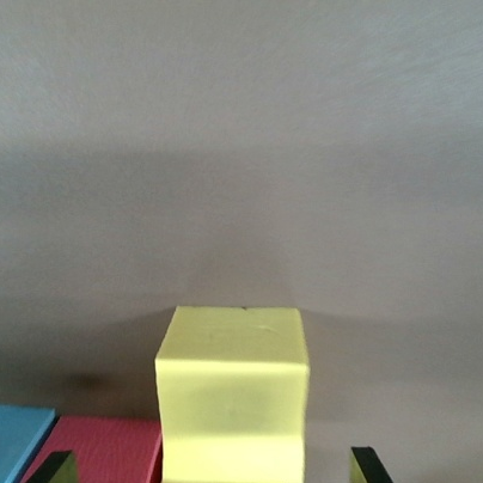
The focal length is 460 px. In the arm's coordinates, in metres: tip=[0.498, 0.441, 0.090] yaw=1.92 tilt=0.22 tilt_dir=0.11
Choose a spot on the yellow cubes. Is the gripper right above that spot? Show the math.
Yellow cubes: at (233, 393)
Going straight down, the gripper lands at: (220, 416)
Error right in the picture ≈ 0.006 m
Error up in the picture ≈ 0.011 m
Picture right, in the arm's axes = (cos(yaw), sin(yaw)) = (cos(1.92), sin(1.92)) = (-0.342, 0.940)
Picture up, in the arm's axes = (-sin(yaw), cos(yaw)) = (-0.940, -0.342)
Move = error right × picture right + error up × picture up = 0.006 × (-0.342, 0.940) + 0.011 × (-0.940, -0.342) = (-0.012, 0.002) m
Target = tip + move = (0.498, 0.441) + (-0.012, 0.002) = (0.486, 0.443) m
Distance to move = √((-0.012)² + 0.002²) = 0.012 m
Lined up (within 0.02 m)? 0.012 < 0.02, so yes
